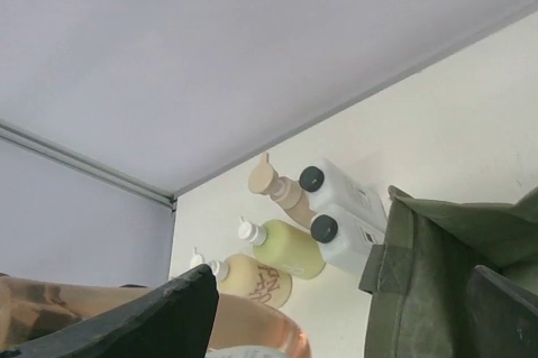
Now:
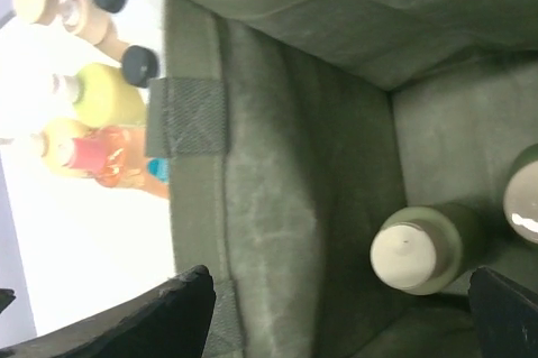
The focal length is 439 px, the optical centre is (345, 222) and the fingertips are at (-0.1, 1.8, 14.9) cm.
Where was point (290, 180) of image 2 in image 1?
[439, 319]
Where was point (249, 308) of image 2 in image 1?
out of view
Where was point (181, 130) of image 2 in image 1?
[384, 276]
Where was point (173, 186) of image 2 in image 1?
[372, 310]
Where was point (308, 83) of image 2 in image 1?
[452, 256]
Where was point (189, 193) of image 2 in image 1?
[380, 316]
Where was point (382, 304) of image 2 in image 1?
out of view
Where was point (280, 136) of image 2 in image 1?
[436, 288]
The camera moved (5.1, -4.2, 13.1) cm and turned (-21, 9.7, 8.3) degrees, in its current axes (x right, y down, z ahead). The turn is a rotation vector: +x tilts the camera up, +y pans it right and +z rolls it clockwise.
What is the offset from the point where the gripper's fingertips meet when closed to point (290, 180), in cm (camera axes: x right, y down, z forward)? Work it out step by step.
Same point in image 1: (439, 319)
Lens distortion: small
With the camera's turn undone = (439, 319) rotated by (21, -9.7, -8.3) degrees = (363, 147)
Parallax in x = 363 - 290 = 73 px
Pixels from centre = 363 - 345 = 18 px
Depth = (focal length * move right - pixels from centre * move ahead) / parallax = (439 * 5.1 - 18 * 13.1) / 73 = (2238.9 - 235.8) / 73 = 2003.1 / 73 = 27.4 cm
Right of the camera = (x - centre x) * depth / focal length = (290 - 345) * 27.4 / 439 = -3.4 cm
Down from the camera = (y - centre y) * depth / focal length = (180 - 222) * 27.4 / 439 = -2.6 cm
Offset = (right, down, depth) - fingertips = (-3.4, -2.6, 27.4) - (-0.1, 1.8, 14.9) = (-3.3, -4.4, 12.5) cm
Is that point where the fingertips would close? no
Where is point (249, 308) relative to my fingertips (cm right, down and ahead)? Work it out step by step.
Same point in image 1: out of view, so can't triangulate
Depth: about 24.9 cm
Right of the camera = (x - centre x) * depth / focal length = (249 - 345) * 24.9 / 439 = -5.4 cm
Down from the camera = (y - centre y) * depth / focal length = (308 - 222) * 24.9 / 439 = 4.9 cm
Offset = (right, down, depth) - fingertips = (-5.4, 4.9, 24.9) - (-0.1, 1.8, 14.9) = (-5.3, 3.1, 10.0) cm
Is that point where the fingertips would close? no
